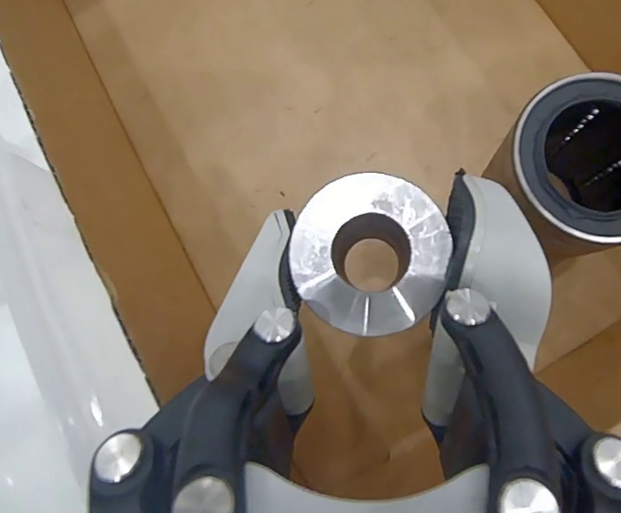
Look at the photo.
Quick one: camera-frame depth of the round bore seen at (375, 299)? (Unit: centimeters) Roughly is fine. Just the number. 11
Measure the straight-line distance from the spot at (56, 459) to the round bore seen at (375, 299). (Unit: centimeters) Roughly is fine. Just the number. 18
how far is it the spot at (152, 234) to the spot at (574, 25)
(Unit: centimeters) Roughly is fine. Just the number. 20
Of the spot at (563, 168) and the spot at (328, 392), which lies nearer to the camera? spot at (563, 168)
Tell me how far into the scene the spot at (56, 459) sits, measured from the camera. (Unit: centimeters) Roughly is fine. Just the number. 21
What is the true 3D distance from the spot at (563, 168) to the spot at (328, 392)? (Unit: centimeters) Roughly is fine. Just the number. 13
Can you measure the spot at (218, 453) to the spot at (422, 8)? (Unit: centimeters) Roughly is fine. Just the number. 20
